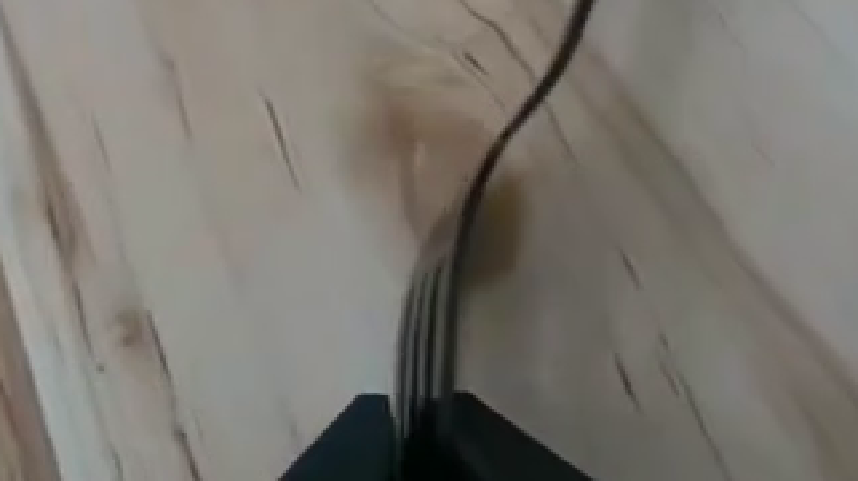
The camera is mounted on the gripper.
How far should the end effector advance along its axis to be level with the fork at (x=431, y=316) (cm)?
1.2 centimeters
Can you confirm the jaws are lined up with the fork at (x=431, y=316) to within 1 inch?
yes
